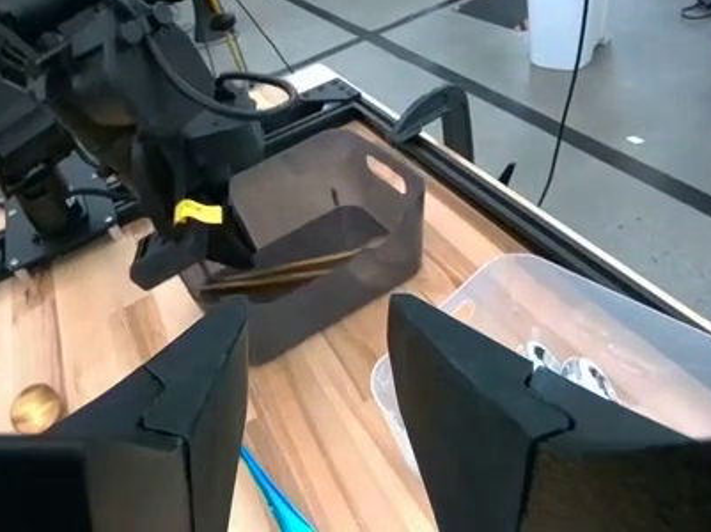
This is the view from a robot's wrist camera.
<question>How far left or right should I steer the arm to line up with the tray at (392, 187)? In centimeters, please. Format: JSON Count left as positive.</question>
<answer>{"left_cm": -9.4}</answer>
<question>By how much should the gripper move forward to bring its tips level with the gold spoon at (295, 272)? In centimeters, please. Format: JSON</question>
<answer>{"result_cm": 34.4}</answer>
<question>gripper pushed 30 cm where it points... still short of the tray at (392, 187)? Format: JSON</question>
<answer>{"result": true}</answer>
